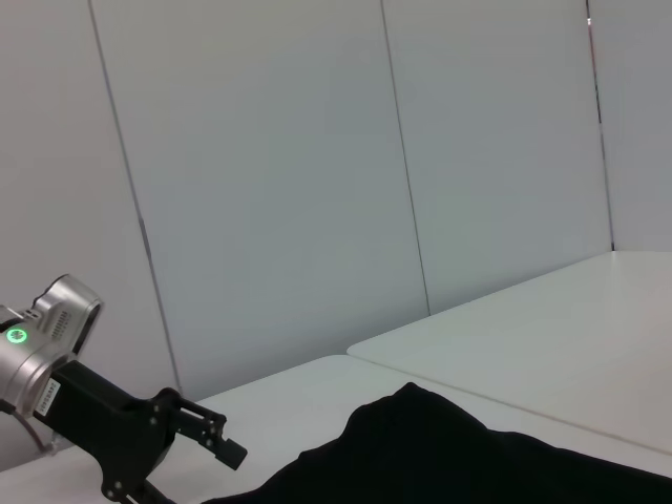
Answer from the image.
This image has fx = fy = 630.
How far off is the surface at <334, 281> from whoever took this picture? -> 91.3 centimeters
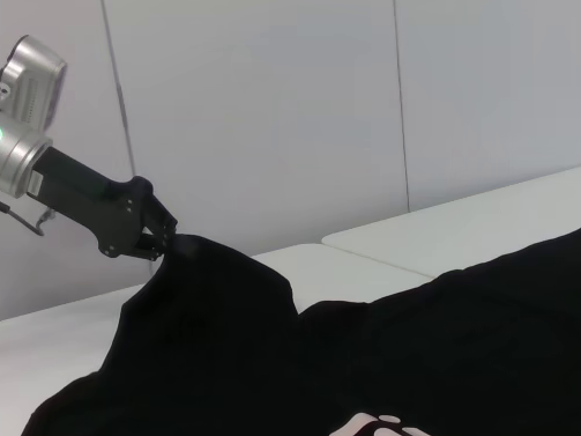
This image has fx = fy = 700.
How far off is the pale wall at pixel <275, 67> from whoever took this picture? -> 91.5 centimeters
